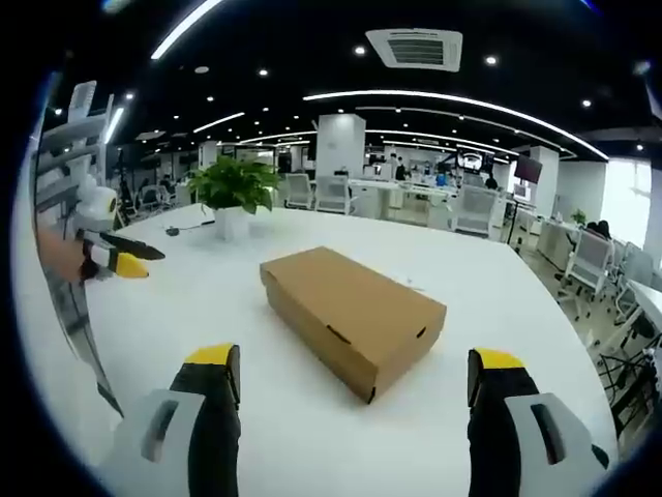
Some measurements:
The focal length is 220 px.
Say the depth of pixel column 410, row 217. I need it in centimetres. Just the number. 426.0
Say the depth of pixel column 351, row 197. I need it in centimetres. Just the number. 312.5
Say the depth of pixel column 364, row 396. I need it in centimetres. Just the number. 22.8
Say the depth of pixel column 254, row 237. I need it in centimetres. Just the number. 77.9
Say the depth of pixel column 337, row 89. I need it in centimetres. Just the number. 337.5
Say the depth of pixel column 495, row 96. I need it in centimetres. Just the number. 233.4
